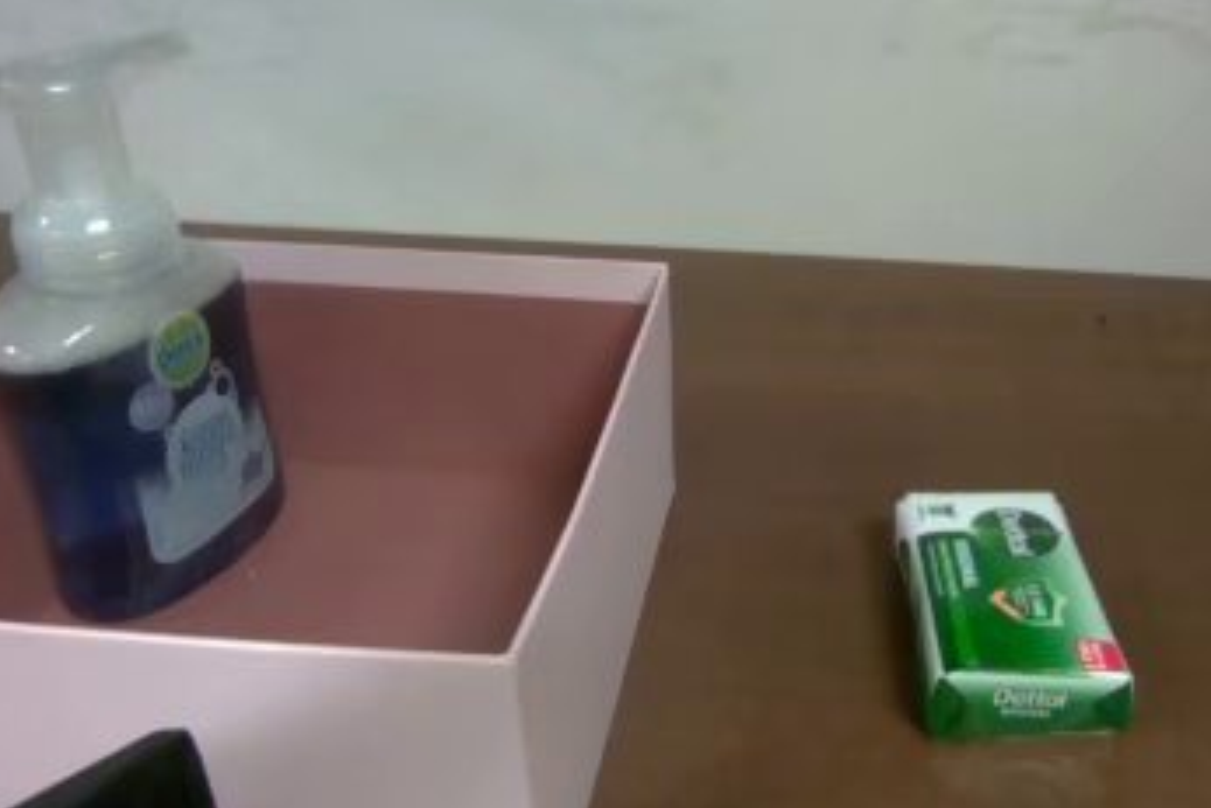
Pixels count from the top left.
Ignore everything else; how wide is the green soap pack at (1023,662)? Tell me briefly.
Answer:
It measures about 55 mm.
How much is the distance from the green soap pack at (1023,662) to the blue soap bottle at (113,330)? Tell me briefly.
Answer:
271 mm or so.
